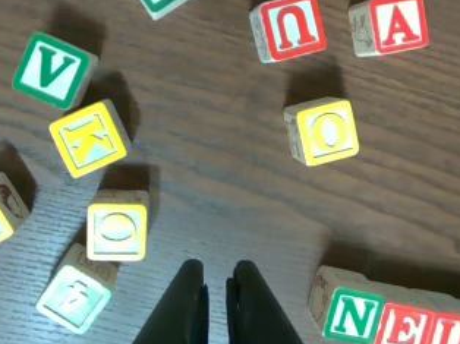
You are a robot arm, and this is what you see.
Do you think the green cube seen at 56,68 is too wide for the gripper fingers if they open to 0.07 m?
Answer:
no
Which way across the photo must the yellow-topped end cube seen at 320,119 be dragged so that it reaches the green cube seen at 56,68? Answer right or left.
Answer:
left
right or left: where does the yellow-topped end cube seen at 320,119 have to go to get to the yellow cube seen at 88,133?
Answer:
left
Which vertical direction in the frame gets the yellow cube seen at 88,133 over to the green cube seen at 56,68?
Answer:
up
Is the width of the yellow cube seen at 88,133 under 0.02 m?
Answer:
no
